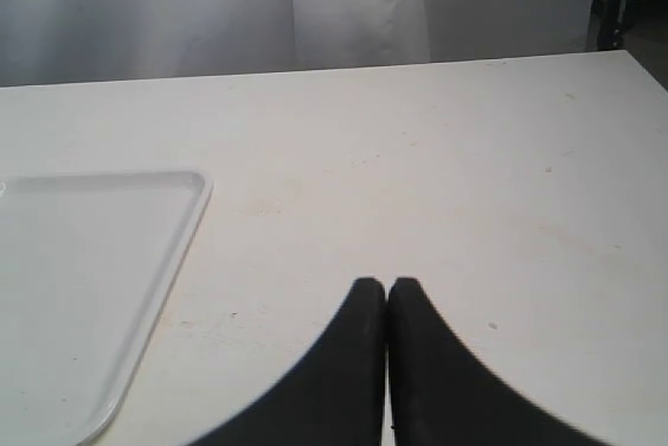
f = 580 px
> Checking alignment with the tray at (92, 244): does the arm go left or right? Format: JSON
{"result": "left"}
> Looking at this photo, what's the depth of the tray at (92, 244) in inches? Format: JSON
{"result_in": 17.0}
